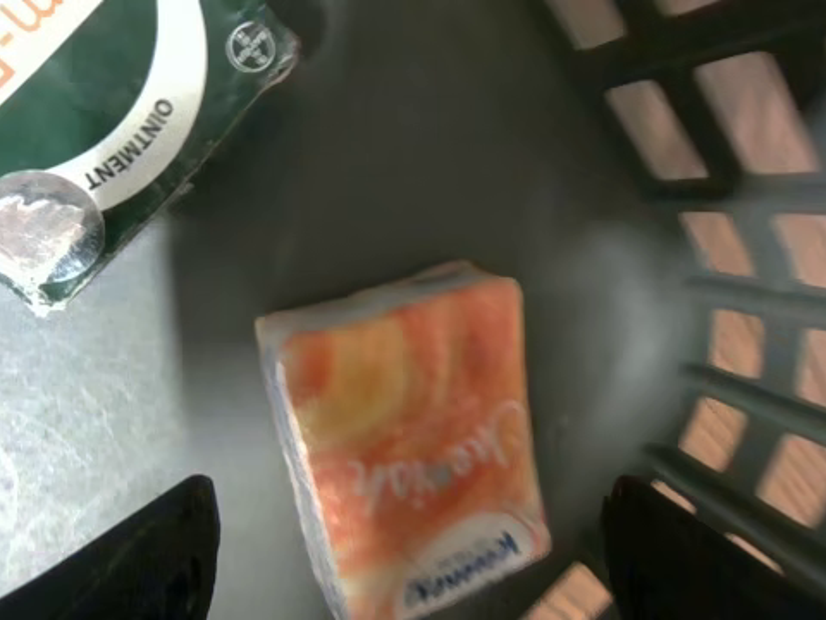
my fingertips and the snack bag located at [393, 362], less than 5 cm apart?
Yes.

